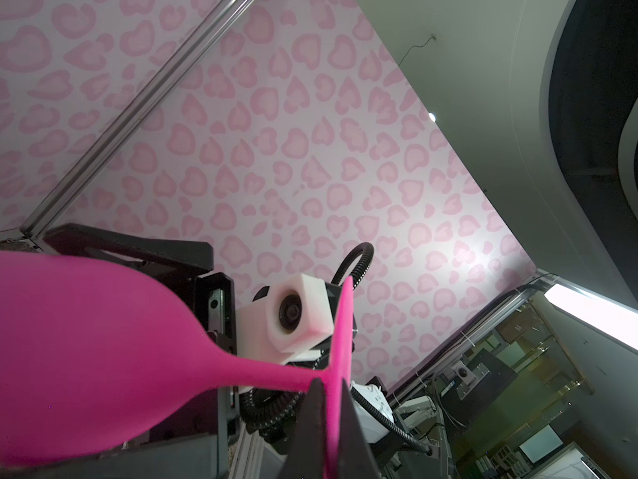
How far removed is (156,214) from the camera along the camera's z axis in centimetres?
71.5

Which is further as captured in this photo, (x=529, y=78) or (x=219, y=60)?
(x=529, y=78)

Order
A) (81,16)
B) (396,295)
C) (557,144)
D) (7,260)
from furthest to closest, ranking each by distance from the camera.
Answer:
(557,144)
(396,295)
(81,16)
(7,260)

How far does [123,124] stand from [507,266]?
108.0cm

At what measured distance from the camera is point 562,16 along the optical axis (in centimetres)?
135.6

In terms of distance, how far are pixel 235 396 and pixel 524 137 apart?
267.3cm

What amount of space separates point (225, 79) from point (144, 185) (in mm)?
321

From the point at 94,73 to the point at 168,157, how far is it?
0.211m

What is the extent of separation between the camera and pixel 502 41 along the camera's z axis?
168.4cm

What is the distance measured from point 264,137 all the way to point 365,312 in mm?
544

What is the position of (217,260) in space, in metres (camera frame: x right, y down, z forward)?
(-0.282, 0.054, 0.753)

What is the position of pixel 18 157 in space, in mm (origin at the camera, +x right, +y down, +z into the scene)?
(-561, -144, 512)

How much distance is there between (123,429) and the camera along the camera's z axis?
9.2 cm

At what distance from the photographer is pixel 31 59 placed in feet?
1.329

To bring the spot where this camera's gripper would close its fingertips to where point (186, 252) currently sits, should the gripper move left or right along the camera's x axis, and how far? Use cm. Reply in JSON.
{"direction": "left", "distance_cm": 8.6}

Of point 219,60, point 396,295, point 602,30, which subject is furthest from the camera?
point 602,30

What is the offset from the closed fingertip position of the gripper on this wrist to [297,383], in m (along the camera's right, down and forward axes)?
(-0.009, -0.002, 0.004)

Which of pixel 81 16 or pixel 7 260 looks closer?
pixel 7 260

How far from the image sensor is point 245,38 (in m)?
0.634

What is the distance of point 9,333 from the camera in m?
0.082

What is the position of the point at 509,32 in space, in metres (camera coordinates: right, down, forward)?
(1.169, -1.190, 1.611)

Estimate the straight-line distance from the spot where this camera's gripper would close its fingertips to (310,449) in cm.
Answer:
3.1

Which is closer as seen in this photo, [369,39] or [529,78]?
[369,39]

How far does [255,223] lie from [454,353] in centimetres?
69.4

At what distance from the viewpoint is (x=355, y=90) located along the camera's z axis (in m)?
0.675

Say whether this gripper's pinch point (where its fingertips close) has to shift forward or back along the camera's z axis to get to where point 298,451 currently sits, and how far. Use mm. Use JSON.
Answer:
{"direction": "back", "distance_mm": 31}

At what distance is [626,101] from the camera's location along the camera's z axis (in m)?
1.733
